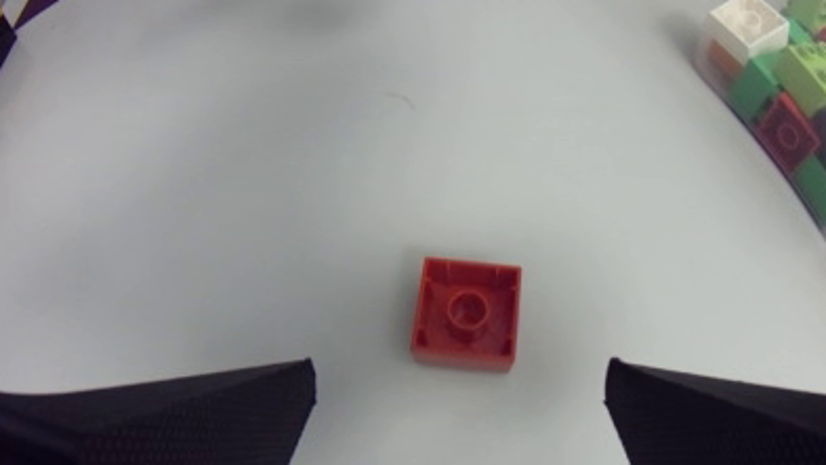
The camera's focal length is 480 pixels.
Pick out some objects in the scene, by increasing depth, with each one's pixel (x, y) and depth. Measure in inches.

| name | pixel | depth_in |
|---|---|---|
| red toy brick | [467, 312] | 6.2 |
| red toy brick | [782, 131] | 7.5 |
| green toy brick | [755, 85] | 7.7 |

